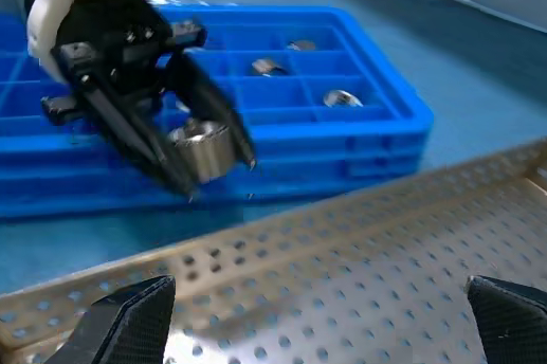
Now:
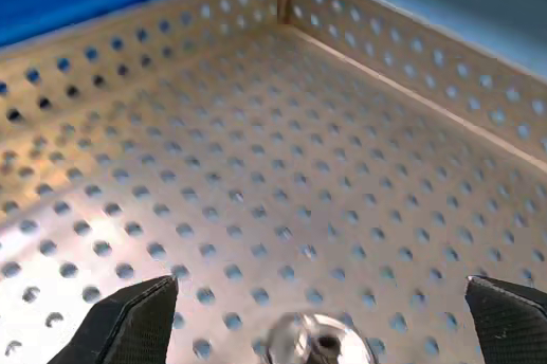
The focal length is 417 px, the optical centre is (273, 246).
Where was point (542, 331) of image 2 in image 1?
on the gripper
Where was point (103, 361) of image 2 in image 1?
on the gripper
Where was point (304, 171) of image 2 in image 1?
hidden
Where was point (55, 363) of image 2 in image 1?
on the gripper
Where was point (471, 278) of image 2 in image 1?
on the gripper
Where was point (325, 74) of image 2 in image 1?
out of view
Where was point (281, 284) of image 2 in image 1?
out of view
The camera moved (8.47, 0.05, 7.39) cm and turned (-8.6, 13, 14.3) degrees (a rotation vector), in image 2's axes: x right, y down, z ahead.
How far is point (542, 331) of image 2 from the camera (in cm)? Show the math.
In image 1: it moves with the camera, so can't triangulate
Depth ≈ 7.2 cm
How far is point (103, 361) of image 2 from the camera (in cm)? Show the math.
In image 1: it moves with the camera, so can't triangulate
Depth ≈ 6.5 cm
